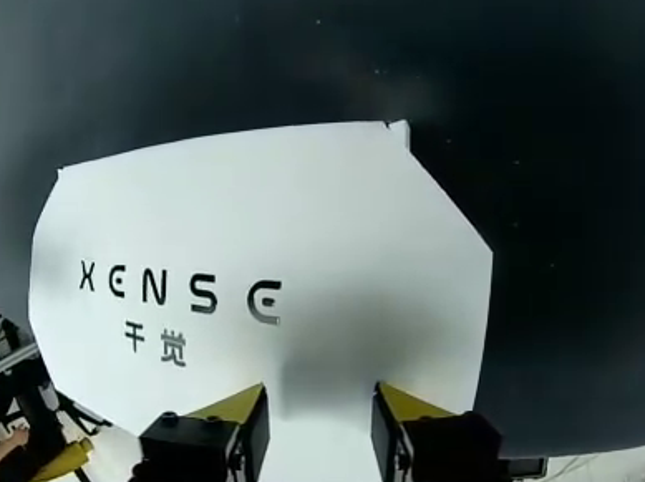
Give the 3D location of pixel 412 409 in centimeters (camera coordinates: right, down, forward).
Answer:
(2.5, 4.8, 8.8)

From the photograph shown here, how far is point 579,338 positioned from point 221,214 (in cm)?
17.7

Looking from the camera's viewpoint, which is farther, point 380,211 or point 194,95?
point 194,95

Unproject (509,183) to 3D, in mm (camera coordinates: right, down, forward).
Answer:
(79, -26, 133)

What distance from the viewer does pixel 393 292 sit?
0.399ft

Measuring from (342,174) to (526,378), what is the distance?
0.440 ft

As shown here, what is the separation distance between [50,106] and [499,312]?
37.0cm

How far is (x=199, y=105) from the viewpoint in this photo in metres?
0.175

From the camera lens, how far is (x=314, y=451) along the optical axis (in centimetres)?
12.6

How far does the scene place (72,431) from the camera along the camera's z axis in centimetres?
201.5

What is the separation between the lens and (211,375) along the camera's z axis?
0.144 meters

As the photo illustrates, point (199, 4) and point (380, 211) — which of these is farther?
point (199, 4)

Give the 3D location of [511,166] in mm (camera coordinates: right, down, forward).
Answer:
(80, -33, 131)

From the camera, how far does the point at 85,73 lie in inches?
7.98

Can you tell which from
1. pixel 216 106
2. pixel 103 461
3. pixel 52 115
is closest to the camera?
pixel 216 106

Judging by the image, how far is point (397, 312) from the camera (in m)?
0.122

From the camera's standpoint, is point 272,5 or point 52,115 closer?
point 272,5

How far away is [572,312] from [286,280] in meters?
0.133

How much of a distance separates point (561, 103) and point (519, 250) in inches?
2.73

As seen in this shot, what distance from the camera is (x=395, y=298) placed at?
0.399 feet

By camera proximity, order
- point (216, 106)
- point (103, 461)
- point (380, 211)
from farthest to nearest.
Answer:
point (103, 461)
point (216, 106)
point (380, 211)

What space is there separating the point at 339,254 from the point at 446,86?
86mm

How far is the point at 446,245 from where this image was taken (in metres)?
0.117
